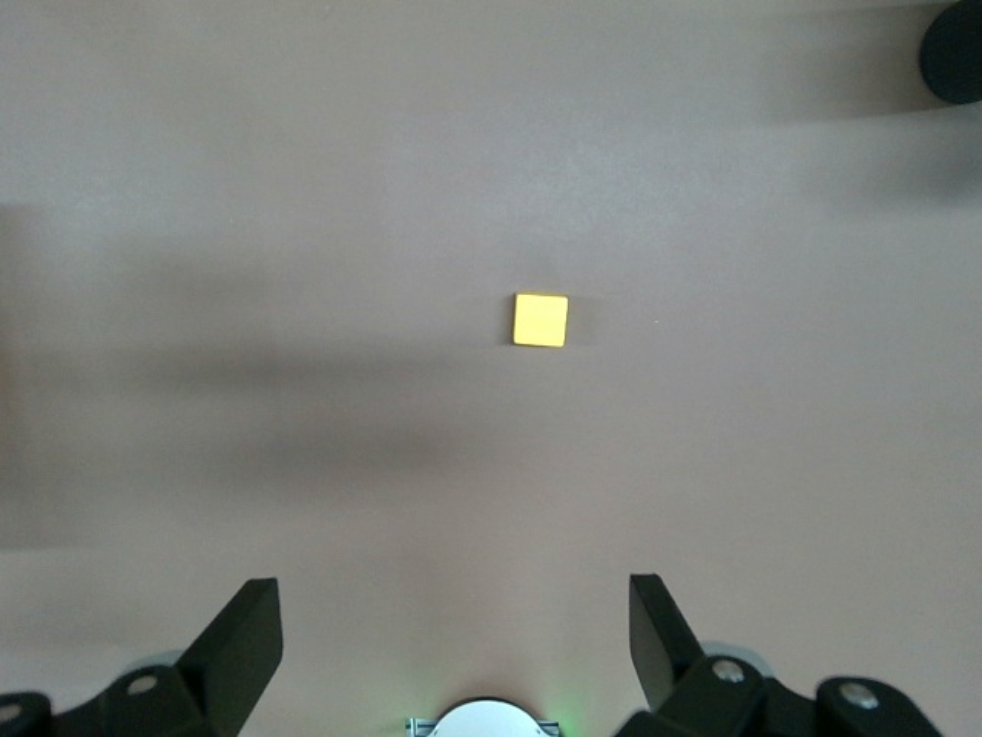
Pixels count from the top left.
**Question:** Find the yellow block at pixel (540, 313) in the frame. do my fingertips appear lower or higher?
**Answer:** Lower.

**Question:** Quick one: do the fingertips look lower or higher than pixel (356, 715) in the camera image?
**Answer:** Higher.

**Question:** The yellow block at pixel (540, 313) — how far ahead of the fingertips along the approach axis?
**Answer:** 43.8 cm.

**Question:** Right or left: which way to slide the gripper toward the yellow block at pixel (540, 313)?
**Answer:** Right.

